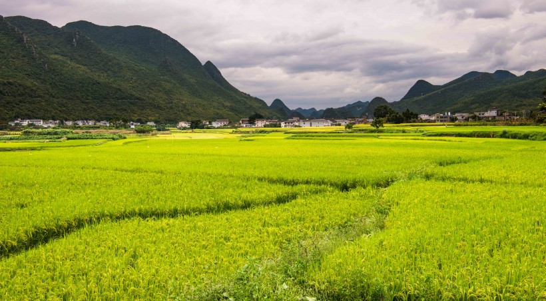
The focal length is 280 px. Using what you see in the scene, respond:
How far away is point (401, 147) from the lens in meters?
24.2

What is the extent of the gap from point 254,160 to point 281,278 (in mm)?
13224

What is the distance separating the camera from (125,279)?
4.11 metres

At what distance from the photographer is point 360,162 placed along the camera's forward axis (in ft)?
50.2

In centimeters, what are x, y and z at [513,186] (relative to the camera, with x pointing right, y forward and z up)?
(781, 923, -118)

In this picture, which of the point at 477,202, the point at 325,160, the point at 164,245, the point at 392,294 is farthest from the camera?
the point at 325,160

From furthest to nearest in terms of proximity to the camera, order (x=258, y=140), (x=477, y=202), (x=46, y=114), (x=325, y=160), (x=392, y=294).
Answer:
(x=46, y=114) → (x=258, y=140) → (x=325, y=160) → (x=477, y=202) → (x=392, y=294)

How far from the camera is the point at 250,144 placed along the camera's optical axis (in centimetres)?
3238

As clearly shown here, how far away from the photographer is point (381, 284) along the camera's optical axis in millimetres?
3652

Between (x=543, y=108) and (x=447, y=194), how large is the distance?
60408 mm

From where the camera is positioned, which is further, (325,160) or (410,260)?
(325,160)

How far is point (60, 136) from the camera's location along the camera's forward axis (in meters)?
51.8

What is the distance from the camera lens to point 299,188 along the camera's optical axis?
10141 mm

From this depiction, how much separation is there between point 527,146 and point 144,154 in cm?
2977

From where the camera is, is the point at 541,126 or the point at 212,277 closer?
the point at 212,277

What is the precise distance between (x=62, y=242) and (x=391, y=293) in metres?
5.88

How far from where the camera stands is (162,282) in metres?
3.98

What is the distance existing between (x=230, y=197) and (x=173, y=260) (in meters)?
4.16

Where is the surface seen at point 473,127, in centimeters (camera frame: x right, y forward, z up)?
(3426, 4869, 393)

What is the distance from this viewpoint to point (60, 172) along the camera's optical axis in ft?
43.5

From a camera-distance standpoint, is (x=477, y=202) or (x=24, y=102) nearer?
(x=477, y=202)

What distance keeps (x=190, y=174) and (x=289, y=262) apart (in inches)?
353

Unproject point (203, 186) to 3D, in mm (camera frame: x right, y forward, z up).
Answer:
(-2502, 10227, -1305)
